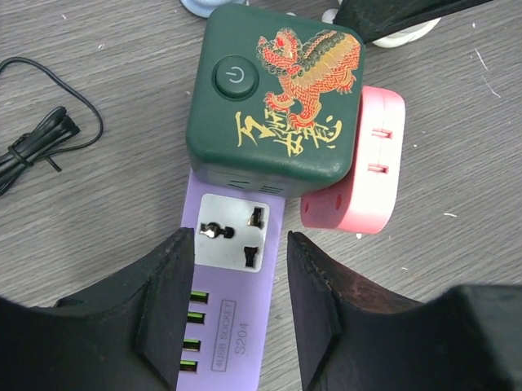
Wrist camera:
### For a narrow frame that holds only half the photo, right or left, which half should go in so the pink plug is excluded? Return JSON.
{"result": "left"}

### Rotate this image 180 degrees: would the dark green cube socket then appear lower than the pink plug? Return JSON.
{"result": "yes"}

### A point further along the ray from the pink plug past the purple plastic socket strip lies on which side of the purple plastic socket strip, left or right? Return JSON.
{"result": "left"}

